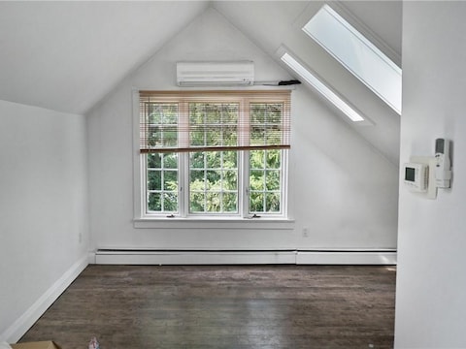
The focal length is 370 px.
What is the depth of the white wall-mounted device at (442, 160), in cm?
137.8
